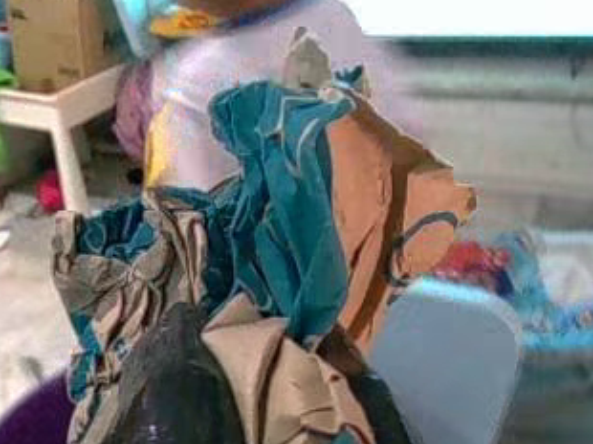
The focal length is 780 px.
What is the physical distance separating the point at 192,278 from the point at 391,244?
0.095 feet

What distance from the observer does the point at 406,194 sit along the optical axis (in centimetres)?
9.8

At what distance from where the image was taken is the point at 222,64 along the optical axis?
0.852 meters

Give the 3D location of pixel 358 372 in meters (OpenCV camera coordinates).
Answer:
(0.006, 0.014, 0.075)

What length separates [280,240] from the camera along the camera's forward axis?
0.278 ft

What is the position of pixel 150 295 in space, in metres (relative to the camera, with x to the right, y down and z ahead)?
(-0.023, 0.011, 0.119)

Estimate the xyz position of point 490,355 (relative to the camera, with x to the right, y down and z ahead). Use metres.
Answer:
(0.131, 0.092, 0.557)

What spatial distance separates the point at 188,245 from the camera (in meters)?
0.111

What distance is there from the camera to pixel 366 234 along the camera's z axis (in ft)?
0.308

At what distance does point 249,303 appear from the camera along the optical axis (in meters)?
0.083

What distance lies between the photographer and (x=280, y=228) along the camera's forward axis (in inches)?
3.33

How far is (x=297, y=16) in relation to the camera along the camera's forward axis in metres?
0.879

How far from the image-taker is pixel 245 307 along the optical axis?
8.2 centimetres
